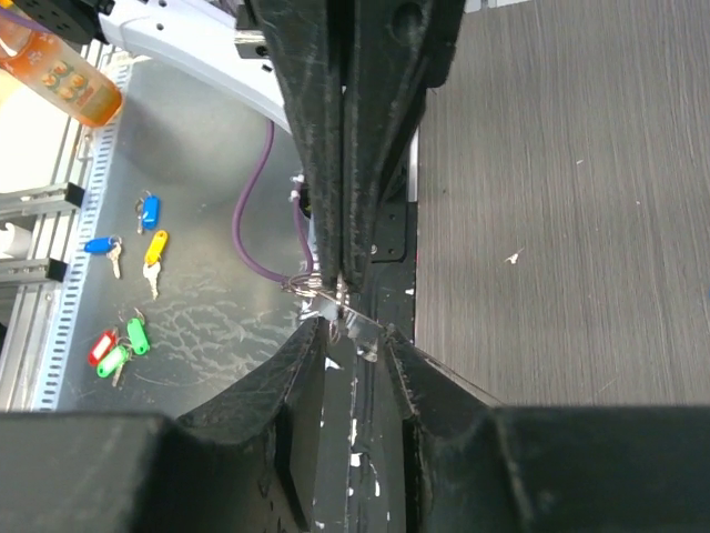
- Determine whether pixel column 576, row 27 is located at a distance greater than 29 cm from the camera. (yes/no)
- Yes.
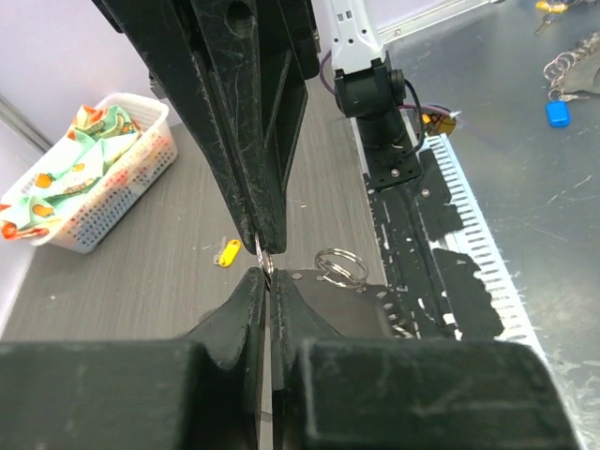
- Determine whether pixel column 167, row 253 is located at a distance greater than 50 cm from the camera. (yes/no)
- Yes.
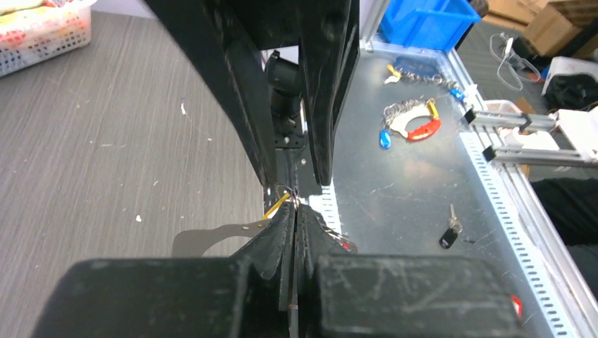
- Determine whether pixel column 117, row 229 is located at a distance greater than 100 cm from the camera. (yes/no)
- No.
